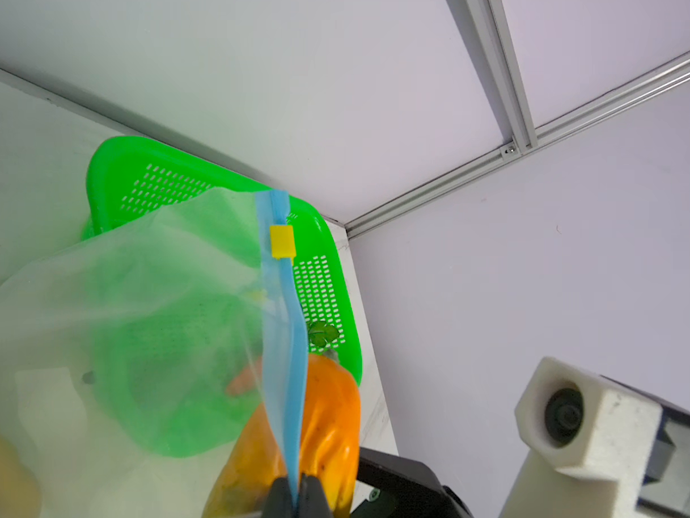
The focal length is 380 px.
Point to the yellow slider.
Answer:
[281,241]

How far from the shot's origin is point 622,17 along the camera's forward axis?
565 mm

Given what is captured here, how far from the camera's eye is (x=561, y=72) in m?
0.631

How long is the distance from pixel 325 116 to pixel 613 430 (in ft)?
1.677

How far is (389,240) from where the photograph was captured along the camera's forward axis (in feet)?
2.992

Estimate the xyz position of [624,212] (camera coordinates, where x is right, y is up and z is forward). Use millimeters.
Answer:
(463, 70, 715)

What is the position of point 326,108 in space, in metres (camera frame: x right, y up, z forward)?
(-0.031, 0.195, 0.549)

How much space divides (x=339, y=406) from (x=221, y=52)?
41.7cm

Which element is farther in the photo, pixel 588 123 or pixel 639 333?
pixel 588 123

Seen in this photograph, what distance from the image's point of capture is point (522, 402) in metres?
0.154

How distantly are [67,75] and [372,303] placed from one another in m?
0.694

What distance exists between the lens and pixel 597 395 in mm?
125

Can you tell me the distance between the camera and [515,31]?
1.709ft

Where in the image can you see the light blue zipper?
(286, 331)

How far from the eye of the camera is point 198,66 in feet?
1.389

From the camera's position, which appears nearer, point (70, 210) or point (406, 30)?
point (70, 210)

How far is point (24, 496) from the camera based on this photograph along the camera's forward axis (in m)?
0.212

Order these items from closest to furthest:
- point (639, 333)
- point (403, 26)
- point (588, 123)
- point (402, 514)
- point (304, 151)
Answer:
point (402, 514) < point (403, 26) < point (304, 151) < point (639, 333) < point (588, 123)

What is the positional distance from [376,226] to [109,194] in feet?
2.234
